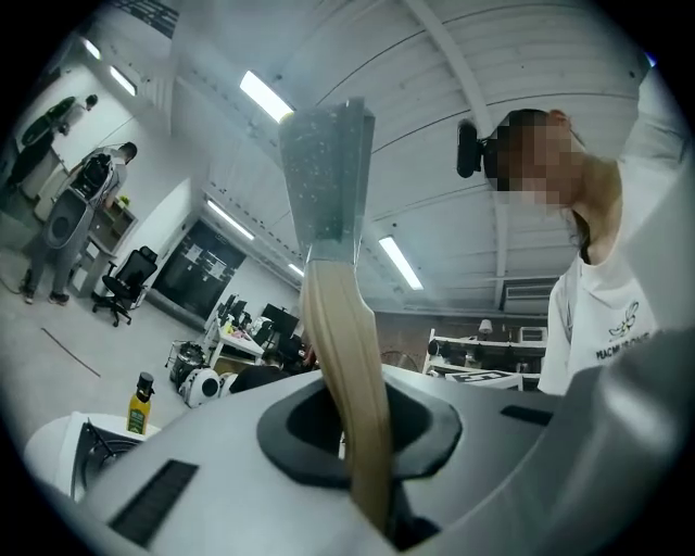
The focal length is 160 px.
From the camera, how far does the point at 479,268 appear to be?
2207 mm

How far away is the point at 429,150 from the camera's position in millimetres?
1209

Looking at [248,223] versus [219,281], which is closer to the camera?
[248,223]

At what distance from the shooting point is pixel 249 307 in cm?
423.7

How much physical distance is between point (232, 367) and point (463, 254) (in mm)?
3383

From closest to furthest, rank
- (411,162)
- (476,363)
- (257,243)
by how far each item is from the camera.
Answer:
(411,162) < (476,363) < (257,243)

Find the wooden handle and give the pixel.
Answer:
(345, 381)

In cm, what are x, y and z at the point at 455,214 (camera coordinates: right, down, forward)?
(124.8, -79.8, 166.8)

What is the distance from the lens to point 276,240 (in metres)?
3.532

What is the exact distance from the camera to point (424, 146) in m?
1.194

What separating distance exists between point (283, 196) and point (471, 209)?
263.0cm

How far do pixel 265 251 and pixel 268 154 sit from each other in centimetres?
290.3

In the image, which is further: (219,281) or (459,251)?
(219,281)

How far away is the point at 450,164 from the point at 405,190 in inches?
22.18

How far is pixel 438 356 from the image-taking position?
2274mm

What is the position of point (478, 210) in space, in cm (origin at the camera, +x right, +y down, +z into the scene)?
(144.8, -81.1, 148.7)

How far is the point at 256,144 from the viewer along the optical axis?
1443mm

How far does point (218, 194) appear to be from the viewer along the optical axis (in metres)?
2.609
